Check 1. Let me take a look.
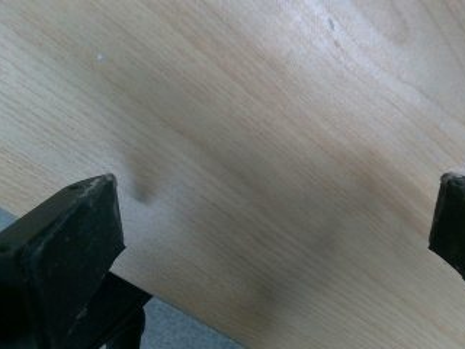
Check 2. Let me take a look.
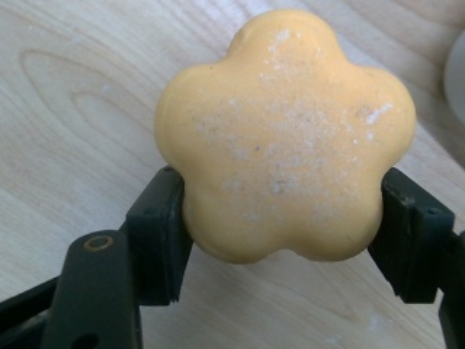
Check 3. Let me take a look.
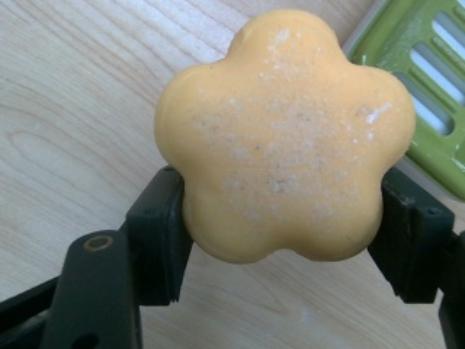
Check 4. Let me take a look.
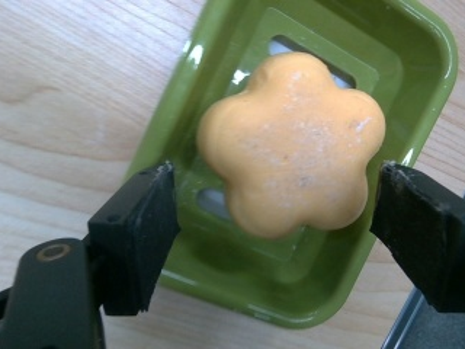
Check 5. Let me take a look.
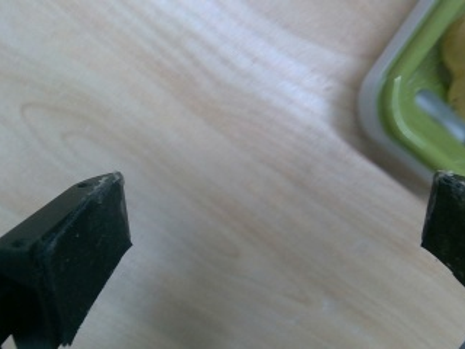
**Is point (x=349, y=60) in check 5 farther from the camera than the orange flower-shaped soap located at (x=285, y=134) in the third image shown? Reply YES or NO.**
YES

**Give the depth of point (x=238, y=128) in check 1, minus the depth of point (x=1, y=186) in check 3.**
-4.6 centimeters

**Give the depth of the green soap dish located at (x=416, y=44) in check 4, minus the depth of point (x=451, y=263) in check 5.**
3.9 centimeters

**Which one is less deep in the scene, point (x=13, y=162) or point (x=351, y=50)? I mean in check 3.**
Point (x=351, y=50)

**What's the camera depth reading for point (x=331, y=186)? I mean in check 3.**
7.2 centimeters

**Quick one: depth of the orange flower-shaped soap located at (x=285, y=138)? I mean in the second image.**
7.0 centimeters

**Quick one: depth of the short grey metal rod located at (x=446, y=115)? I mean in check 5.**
14.9 centimeters

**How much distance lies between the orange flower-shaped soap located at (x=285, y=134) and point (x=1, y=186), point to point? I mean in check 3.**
13.8 centimeters

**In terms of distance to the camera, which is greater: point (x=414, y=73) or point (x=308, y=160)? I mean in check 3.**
Point (x=414, y=73)

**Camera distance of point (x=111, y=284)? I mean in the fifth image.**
16.9 centimeters

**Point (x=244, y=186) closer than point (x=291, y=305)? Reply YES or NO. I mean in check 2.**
YES

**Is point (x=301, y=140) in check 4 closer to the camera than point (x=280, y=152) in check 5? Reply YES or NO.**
YES

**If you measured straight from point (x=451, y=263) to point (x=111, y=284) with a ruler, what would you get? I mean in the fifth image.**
15.5 centimeters

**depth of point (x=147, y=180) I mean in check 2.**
13.0 centimeters

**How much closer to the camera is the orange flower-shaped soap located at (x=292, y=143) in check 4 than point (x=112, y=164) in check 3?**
4.9 centimeters

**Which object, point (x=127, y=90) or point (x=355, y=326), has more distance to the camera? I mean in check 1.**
Point (x=355, y=326)

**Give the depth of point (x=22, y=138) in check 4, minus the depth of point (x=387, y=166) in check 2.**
5.9 centimeters

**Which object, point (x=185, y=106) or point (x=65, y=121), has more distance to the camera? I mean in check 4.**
Point (x=65, y=121)

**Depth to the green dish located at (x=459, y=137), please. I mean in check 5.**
15.2 centimeters

